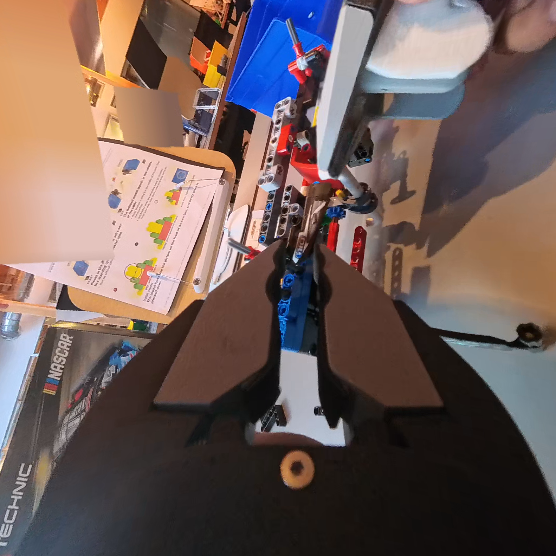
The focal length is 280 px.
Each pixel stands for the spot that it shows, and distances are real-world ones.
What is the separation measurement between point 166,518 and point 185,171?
0.585 m

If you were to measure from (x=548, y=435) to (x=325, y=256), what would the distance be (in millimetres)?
120

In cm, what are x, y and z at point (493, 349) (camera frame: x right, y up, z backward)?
(11.0, -3.6, -13.6)

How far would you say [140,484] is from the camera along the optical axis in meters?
0.051

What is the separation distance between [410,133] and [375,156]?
3.9 cm

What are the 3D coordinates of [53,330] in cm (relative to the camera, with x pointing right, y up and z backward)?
(-35.2, -8.1, -48.4)

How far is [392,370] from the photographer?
70 millimetres

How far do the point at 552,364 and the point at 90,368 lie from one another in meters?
0.591

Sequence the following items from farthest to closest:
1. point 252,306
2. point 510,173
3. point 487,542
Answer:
1. point 510,173
2. point 252,306
3. point 487,542

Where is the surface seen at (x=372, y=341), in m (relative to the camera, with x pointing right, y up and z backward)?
(0.027, -0.018, -0.078)

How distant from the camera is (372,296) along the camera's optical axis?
95 mm

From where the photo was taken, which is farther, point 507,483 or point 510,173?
point 510,173

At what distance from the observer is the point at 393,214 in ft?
0.719

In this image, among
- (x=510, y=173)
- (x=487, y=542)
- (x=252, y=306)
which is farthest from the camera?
(x=510, y=173)

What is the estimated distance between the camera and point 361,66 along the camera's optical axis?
0.377ft

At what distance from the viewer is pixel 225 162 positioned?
0.558 m

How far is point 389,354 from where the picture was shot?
0.244ft

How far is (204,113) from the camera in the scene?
193.6 centimetres

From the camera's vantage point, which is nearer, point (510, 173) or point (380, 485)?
point (380, 485)

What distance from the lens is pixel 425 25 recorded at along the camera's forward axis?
10.8 centimetres

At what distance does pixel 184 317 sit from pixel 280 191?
11.7cm

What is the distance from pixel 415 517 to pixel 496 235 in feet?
0.510
